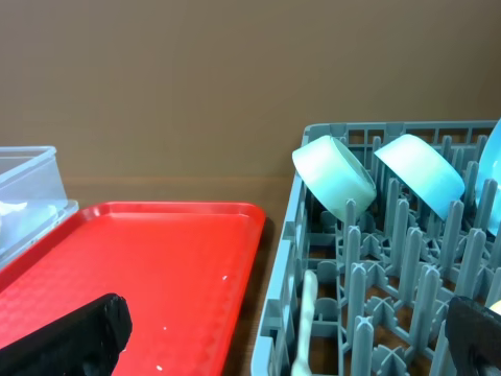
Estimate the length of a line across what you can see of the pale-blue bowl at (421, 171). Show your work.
Actual size ≈ 5.2 cm
Opposite edges: (409, 186), (440, 153)
Apparent size = √((440 − 409)² + (186 − 153)²) = 45 px
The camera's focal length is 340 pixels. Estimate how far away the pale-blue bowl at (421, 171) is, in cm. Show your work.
Distance from the camera = focal length × actual size / apparent size = 340 × 5.2 / 45 = 39.3 cm
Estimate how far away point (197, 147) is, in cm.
63.5
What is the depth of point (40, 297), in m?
0.374
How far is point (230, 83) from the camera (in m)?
0.578
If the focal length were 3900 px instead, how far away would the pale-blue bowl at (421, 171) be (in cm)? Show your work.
Distance from the camera = focal length × actual size / apparent size = 3900 × 5.2 / 45 = 450.7 cm
